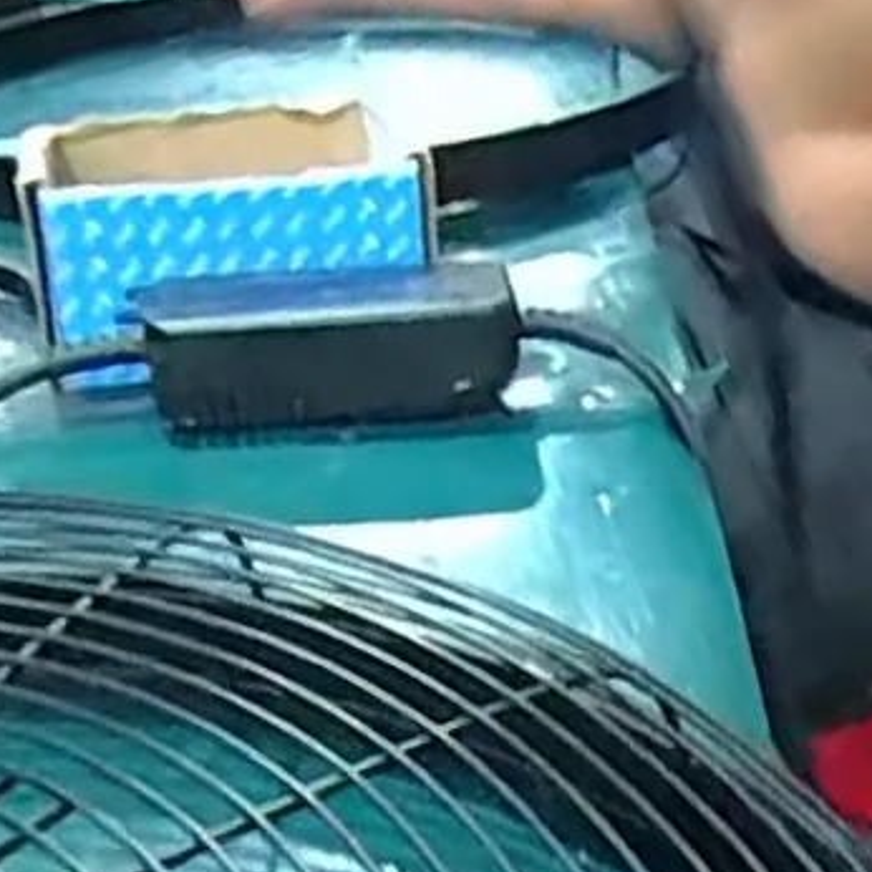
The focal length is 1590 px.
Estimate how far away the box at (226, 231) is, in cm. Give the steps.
Edge pixels: (29, 244), (428, 165)
Real size: about 15.1 cm
Apparent size = sqrt((428 - 29)^2 + (244 - 165)^2) = 407 px
Distance from the camera = focal length * real size / apparent size = 1590 * 15.1 / 407 = 59.0 cm
